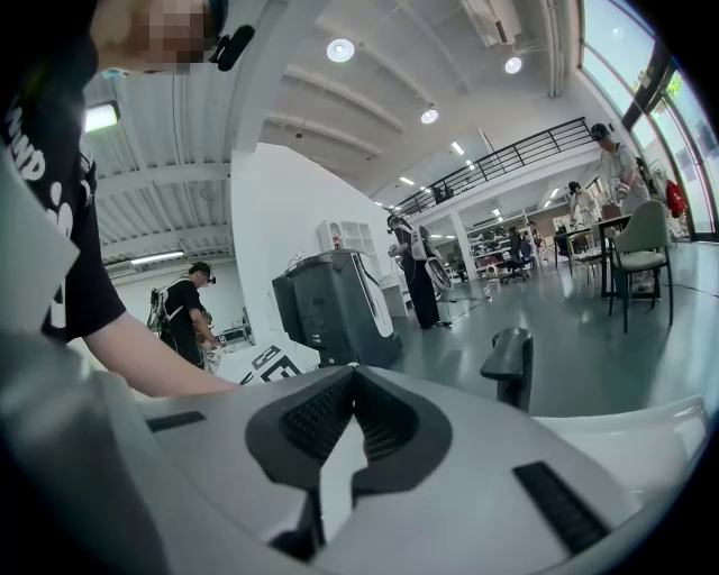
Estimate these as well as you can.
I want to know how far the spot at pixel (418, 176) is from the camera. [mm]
6889 millimeters

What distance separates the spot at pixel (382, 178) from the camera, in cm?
665.8 centimeters

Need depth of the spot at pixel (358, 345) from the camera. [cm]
117.1 centimeters

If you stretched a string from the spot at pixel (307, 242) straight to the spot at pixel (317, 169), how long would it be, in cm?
169.6 centimeters

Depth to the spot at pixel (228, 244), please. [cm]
320.8 centimeters

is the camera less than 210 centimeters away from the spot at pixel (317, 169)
No

